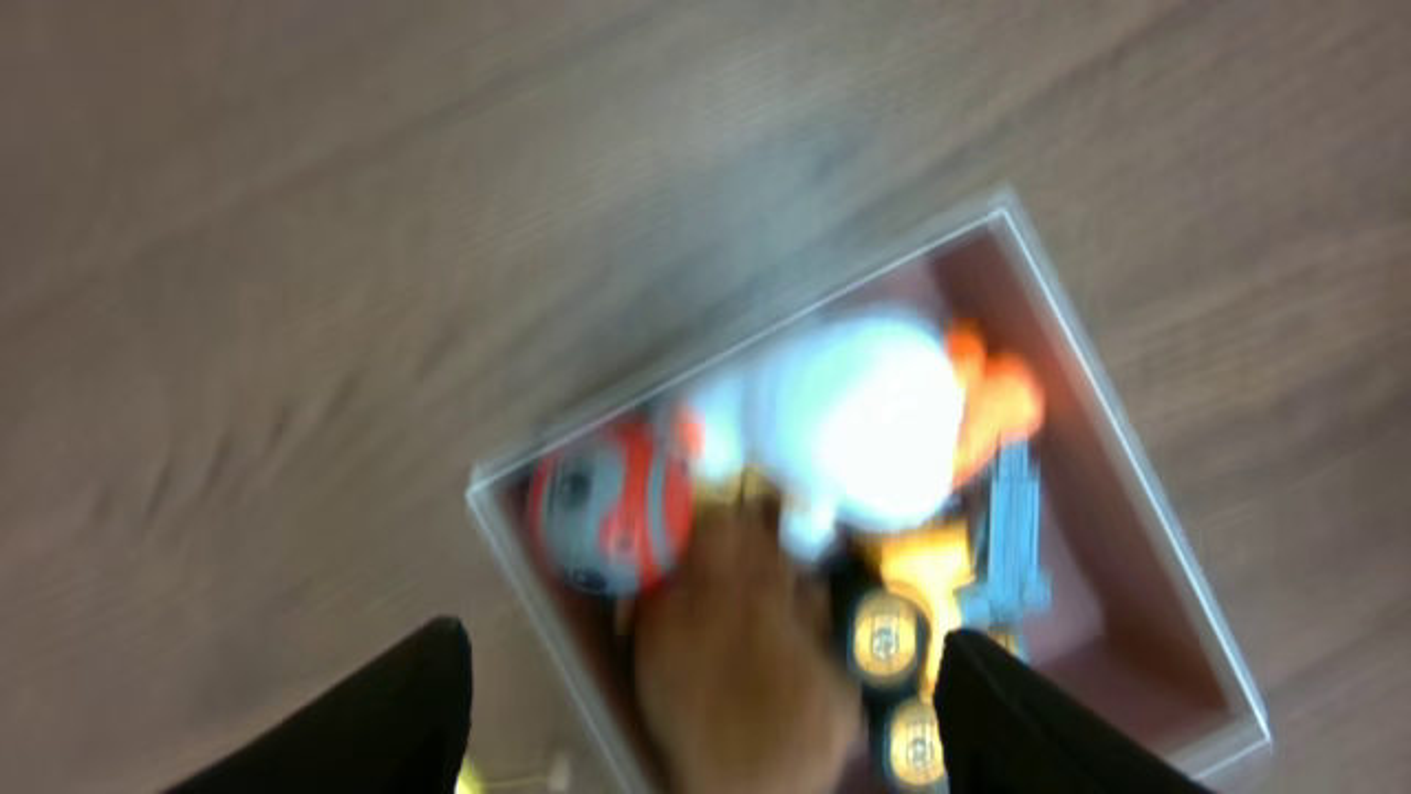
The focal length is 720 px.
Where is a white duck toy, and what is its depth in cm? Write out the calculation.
Pixel: (834, 409)
Opposite edges: (706, 480), (965, 391)
Size in pixels = √((965 − 706)² + (480 − 391)²) = 274 px
Physical size ≈ 9.7 cm
Depth = focal length × physical size ÷ size in pixels = 720 × 9.7 ÷ 274 = 25.5 cm
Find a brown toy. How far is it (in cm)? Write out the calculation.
Pixel: (746, 693)
Opposite edges: (636, 651), (827, 651)
Size in pixels = 827 − 636 = 191 px
Physical size ≈ 6.8 cm
Depth = focal length × physical size ÷ size in pixels = 720 × 6.8 ÷ 191 = 25.6 cm
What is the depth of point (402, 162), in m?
0.311
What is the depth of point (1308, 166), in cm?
30.4
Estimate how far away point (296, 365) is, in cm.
31.7
